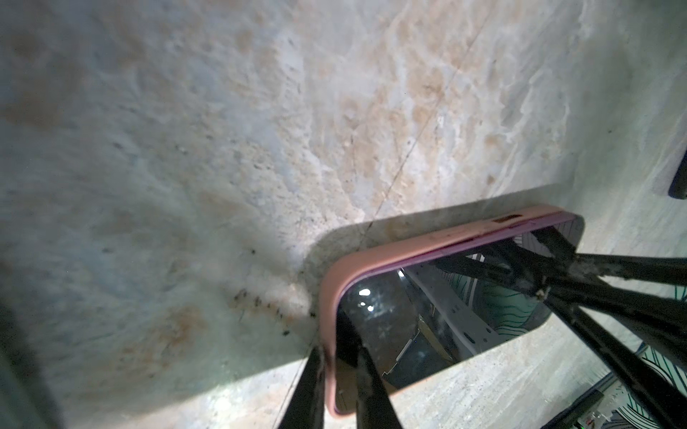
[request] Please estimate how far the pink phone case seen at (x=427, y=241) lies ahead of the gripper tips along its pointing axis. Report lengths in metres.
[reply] About 0.019 m.
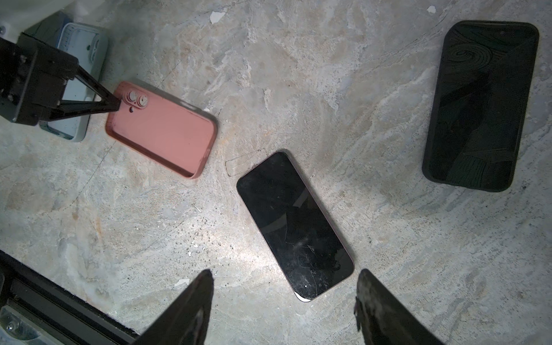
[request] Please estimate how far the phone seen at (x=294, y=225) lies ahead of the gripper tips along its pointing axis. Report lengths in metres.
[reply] About 0.104 m.
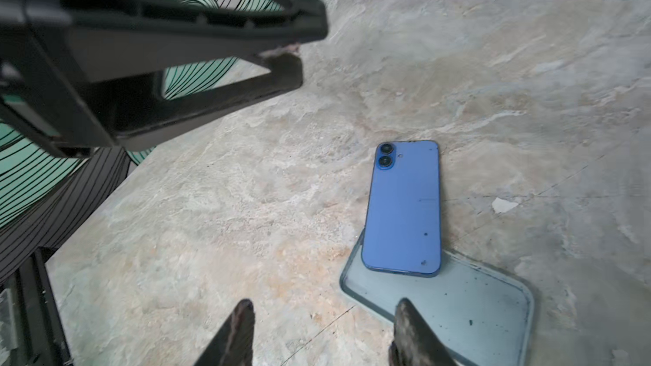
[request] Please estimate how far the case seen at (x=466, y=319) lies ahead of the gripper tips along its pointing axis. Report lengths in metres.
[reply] About 0.092 m.
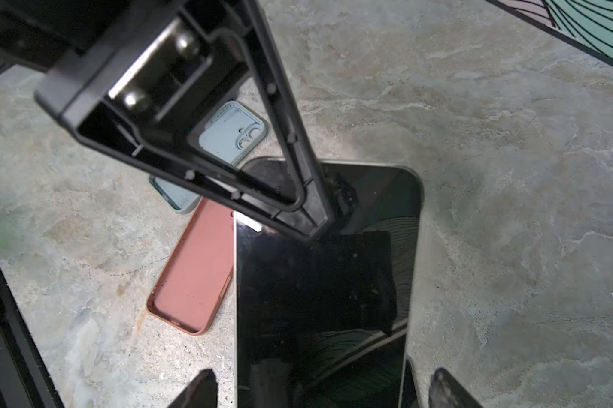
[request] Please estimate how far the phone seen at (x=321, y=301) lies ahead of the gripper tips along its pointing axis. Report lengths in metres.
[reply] About 0.024 m.
